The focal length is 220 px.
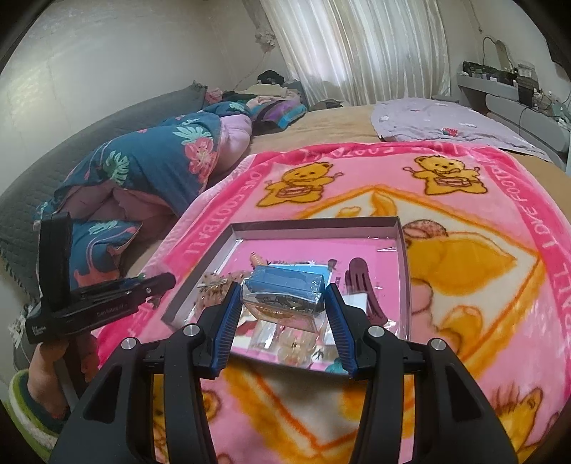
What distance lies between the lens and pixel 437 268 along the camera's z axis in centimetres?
24.1

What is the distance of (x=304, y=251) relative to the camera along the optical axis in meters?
0.348

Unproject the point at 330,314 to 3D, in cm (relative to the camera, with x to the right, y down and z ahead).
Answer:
(2.2, 3.7, 9.6)

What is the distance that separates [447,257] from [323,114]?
1341 mm

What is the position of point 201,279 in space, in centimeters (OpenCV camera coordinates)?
(-13.4, 7.4, 33.9)

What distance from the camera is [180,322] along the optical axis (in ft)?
0.935

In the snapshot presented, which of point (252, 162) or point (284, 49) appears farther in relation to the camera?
point (284, 49)

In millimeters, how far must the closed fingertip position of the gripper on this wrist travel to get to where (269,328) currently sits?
122

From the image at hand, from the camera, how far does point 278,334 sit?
0.710 ft

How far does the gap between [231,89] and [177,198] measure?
245.1 cm

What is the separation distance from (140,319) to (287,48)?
2.887 meters

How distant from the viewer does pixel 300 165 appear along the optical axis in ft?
2.080

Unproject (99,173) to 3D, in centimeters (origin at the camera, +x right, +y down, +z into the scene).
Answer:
(-50.9, -16.9, 42.8)

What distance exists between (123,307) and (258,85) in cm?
257.8

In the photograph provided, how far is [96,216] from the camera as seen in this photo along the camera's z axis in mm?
525

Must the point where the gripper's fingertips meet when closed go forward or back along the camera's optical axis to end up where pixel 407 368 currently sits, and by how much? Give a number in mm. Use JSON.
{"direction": "back", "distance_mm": 73}

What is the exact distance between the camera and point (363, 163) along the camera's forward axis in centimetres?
53.9

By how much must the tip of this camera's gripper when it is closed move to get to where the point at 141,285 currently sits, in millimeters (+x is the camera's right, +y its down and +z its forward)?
(-140, 14, 49)

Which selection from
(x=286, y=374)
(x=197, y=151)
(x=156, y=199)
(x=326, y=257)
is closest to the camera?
(x=286, y=374)

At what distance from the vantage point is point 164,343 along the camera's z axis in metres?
0.066

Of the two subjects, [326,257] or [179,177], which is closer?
[326,257]

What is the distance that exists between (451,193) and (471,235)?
0.131 metres

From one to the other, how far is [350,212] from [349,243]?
0.086 meters

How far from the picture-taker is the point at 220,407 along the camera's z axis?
0.176m

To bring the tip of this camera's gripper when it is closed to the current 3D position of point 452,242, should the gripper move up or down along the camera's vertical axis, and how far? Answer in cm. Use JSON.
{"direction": "up", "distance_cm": 2.4}

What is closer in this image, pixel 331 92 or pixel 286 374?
pixel 286 374

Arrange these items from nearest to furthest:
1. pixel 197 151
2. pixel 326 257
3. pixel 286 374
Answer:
1. pixel 286 374
2. pixel 326 257
3. pixel 197 151
